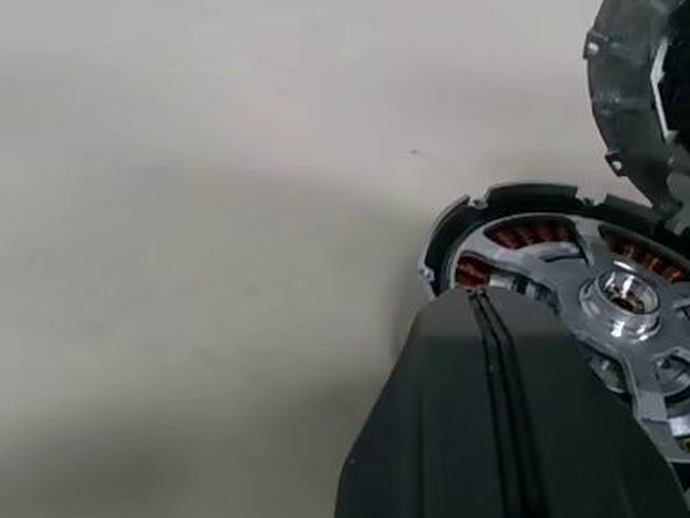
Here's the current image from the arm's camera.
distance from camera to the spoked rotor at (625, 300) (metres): 0.135
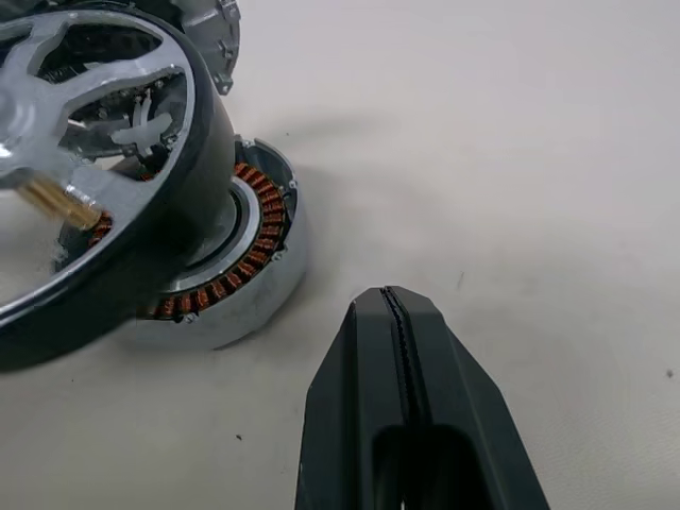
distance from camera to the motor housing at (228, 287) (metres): 0.147
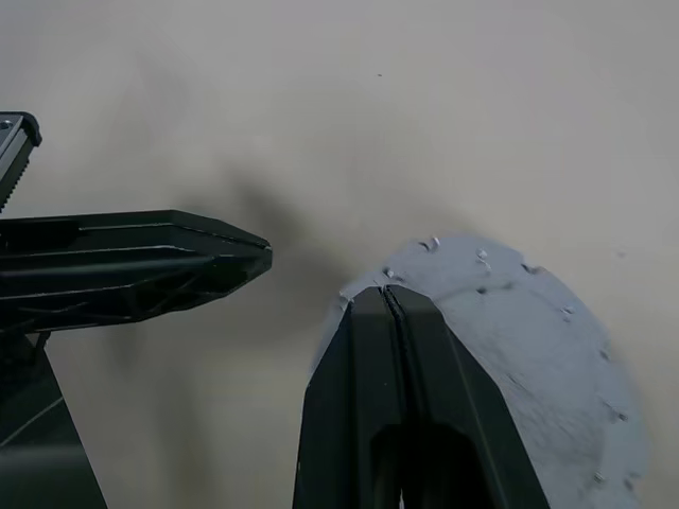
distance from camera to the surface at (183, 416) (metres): 0.161
